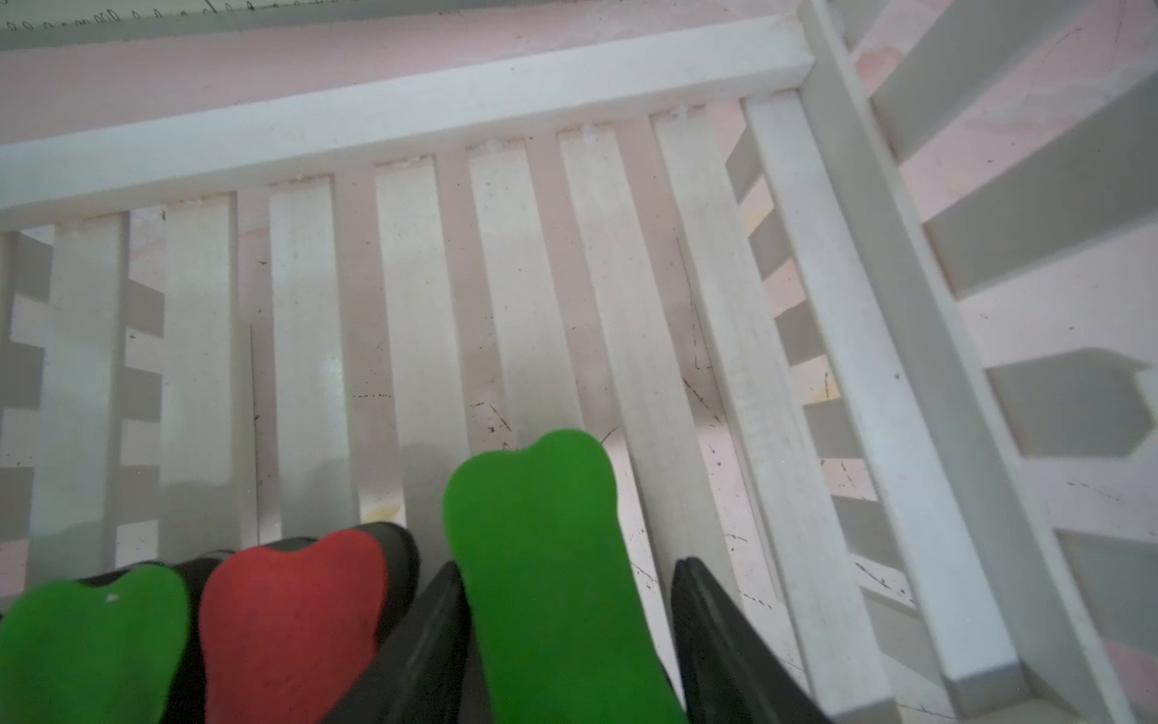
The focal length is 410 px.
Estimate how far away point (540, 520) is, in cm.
8.5
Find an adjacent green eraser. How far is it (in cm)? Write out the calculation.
Pixel: (573, 667)
Opposite edges: (473, 619), (632, 573)
Size in the image = √((632 - 473)² + (619 - 573)²) = 166 px
Real size ≈ 3.3 cm
Depth = focal length × real size / size in the image = 410 × 3.3 / 166 = 8.2 cm
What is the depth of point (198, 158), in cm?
11.8
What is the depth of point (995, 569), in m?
0.100
